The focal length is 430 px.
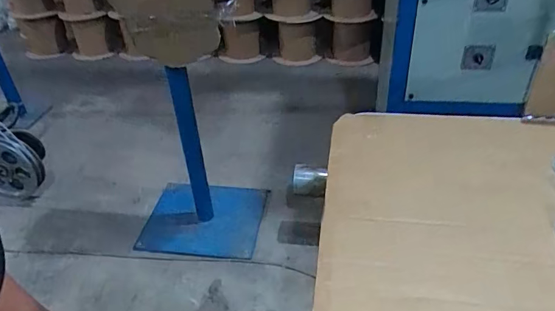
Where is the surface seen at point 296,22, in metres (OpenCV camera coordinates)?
(0.124, -0.863, 2.821)

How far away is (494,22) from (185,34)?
2.997 feet

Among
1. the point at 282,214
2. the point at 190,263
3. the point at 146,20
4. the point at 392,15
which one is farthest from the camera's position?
the point at 392,15

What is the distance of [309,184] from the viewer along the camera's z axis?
1.485m

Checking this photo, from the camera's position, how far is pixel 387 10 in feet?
7.868

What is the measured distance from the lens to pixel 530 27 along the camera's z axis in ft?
4.104

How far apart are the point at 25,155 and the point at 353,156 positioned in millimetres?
1462

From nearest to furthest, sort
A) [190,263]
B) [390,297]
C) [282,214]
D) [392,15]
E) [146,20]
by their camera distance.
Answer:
[390,297], [146,20], [190,263], [282,214], [392,15]

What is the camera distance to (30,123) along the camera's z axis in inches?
91.90

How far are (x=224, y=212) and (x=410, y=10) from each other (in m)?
1.019

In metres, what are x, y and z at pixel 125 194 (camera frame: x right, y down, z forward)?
(-0.640, 0.162, 1.825)

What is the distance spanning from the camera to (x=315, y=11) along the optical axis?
2766 millimetres

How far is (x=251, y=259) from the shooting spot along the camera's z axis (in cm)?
155.4

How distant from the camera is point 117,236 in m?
1.667

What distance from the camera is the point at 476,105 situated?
4.670ft

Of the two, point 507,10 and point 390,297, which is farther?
point 507,10

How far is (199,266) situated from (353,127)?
35.73 inches

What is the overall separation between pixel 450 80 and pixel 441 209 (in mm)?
854

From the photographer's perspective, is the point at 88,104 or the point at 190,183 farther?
the point at 88,104

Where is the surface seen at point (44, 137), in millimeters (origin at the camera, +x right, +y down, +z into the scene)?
(-1185, -91, 2214)

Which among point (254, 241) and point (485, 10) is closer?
point (485, 10)

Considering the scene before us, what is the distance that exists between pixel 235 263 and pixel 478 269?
1.052m

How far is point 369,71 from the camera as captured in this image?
2.754m
